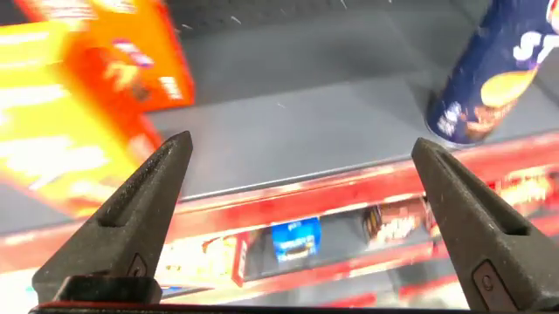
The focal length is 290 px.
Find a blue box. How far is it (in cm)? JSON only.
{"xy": [295, 235], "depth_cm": 55.6}
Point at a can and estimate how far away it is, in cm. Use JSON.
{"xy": [515, 37], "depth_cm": 20.6}
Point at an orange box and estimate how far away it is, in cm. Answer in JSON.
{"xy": [79, 139], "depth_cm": 19.0}
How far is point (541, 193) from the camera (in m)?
0.584
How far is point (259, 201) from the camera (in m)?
0.286
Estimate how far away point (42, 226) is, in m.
0.284
